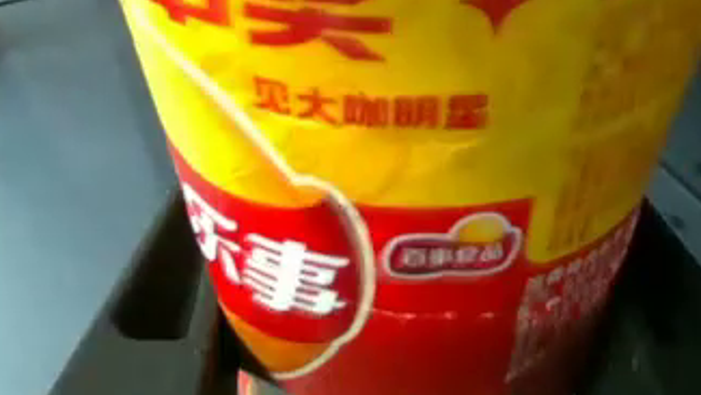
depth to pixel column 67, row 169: 0.318 meters
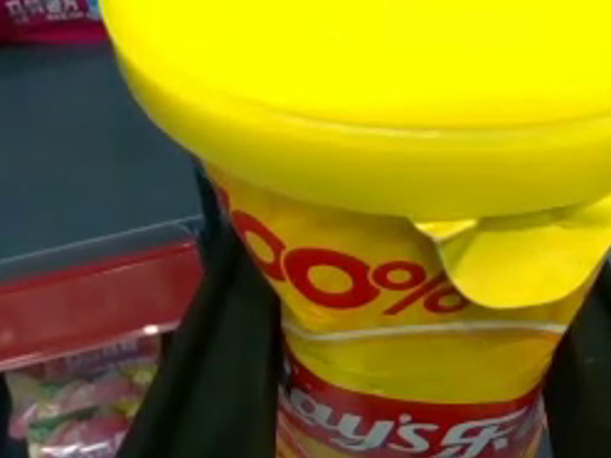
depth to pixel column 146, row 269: 0.346 meters
